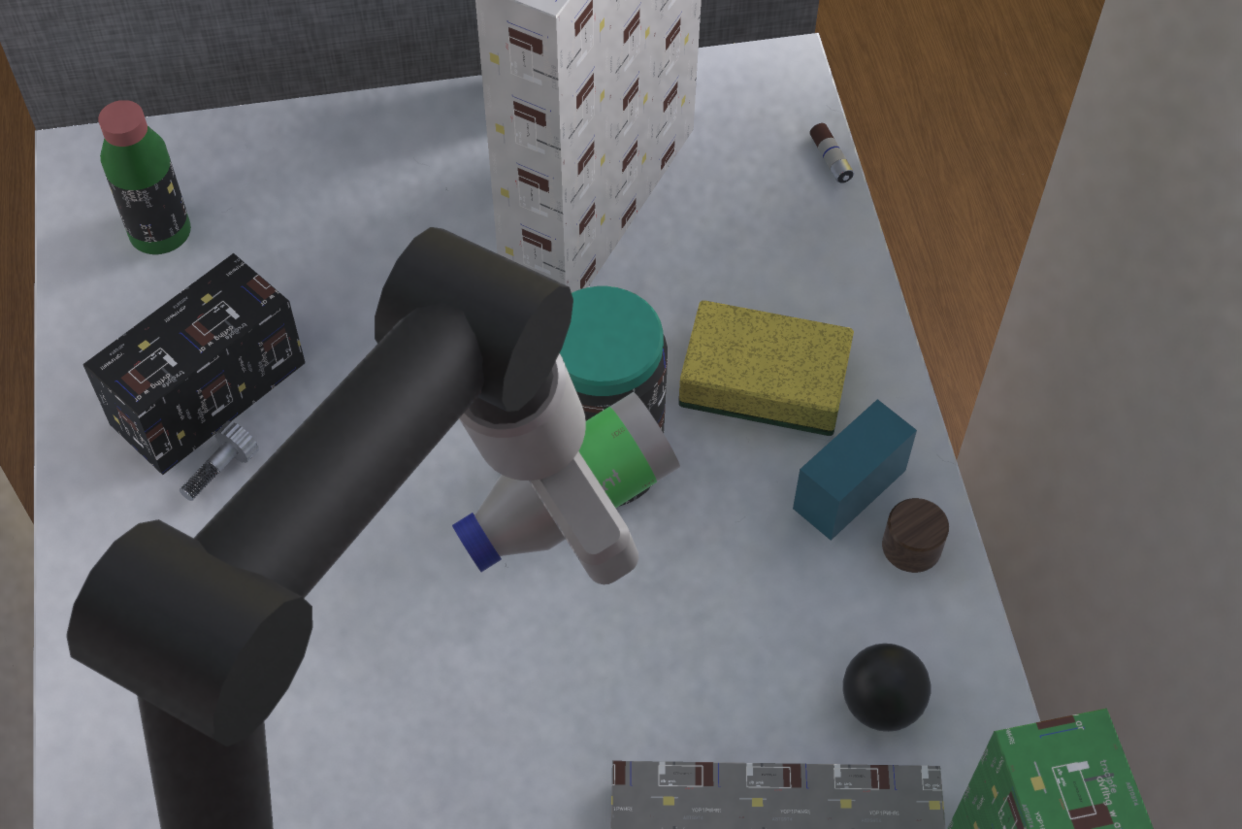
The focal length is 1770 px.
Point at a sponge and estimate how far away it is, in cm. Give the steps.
Position in the image: (766, 367)
Endpoints: (687, 352), (843, 382)
Apparent size = sqrt((843 - 687)^2 + (382 - 352)^2) = 159 px
Physical size ≈ 10.7 cm
Distance = focal length * physical size / apparent size = 1770 * 10.7 / 159 = 119.1 cm
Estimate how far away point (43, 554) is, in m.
1.153
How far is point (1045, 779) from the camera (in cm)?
83.2
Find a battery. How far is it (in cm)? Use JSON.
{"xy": [832, 152], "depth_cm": 132.2}
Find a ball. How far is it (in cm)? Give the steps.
Position in the image: (886, 687)
Endpoints: (842, 687), (930, 687)
Apparent size = 930 - 842 = 88 px
Physical size ≈ 5.2 cm
Distance = focal length * physical size / apparent size = 1770 * 5.2 / 88 = 104.6 cm
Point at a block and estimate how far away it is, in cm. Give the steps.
Position in the image: (854, 469)
Endpoints: (802, 516), (904, 421)
Apparent size = sqrt((904 - 802)^2 + (516 - 421)^2) = 139 px
Physical size ≈ 9.1 cm
Distance = focal length * physical size / apparent size = 1770 * 9.1 / 139 = 115.9 cm
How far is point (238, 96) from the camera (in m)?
1.411
